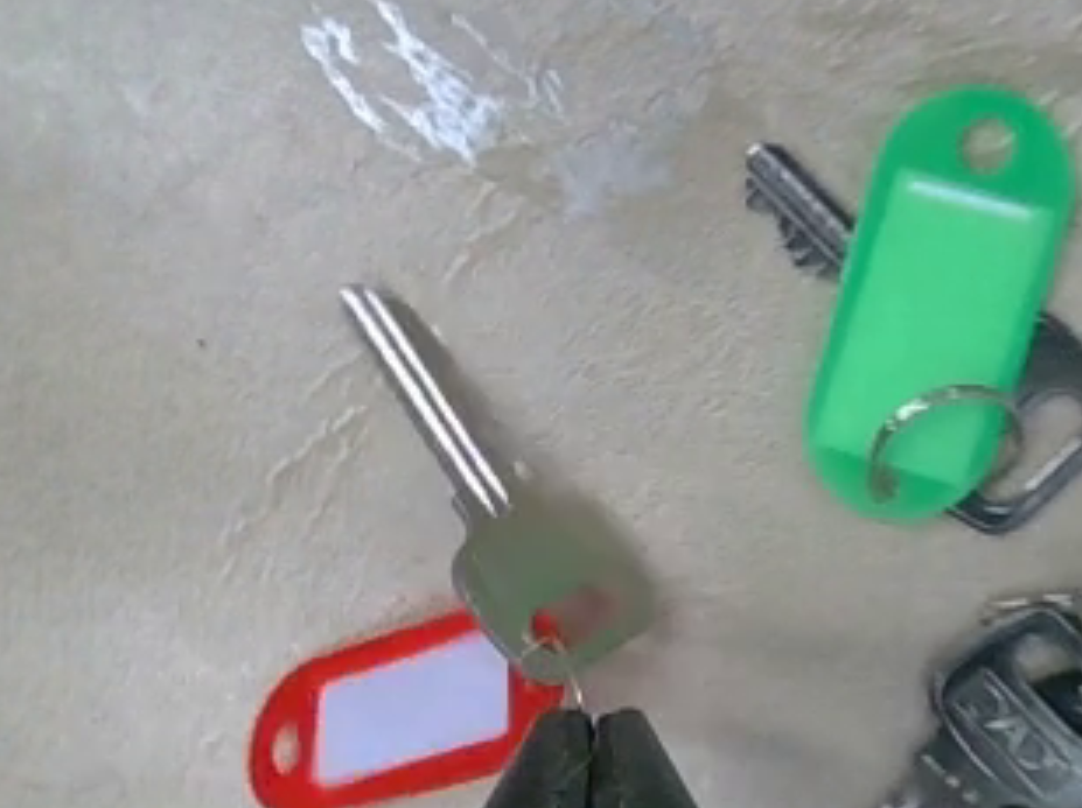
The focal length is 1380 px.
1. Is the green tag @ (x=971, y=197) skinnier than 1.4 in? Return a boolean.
True
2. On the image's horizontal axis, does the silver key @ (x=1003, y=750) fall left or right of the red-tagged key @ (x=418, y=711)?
Right.
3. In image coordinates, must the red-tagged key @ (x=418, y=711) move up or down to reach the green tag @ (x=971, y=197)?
Up.
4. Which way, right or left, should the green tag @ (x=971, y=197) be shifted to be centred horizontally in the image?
Left.
